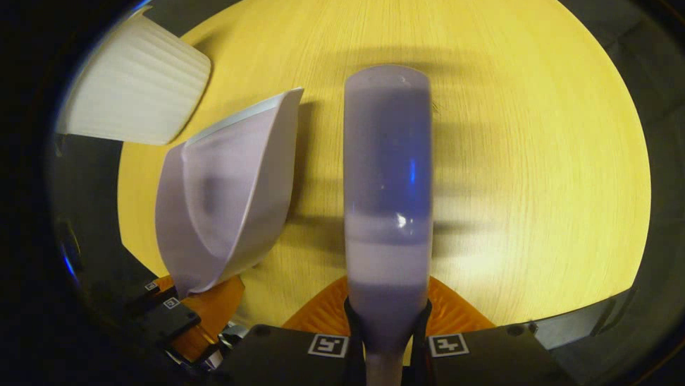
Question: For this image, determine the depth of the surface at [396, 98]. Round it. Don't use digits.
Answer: eight centimetres

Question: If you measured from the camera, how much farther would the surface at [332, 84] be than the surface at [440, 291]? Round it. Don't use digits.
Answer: eight centimetres

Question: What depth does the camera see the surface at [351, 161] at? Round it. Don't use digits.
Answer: nine centimetres

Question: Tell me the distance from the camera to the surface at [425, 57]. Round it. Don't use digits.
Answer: fifteen centimetres

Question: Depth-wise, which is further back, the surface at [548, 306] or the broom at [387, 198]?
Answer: the surface at [548, 306]

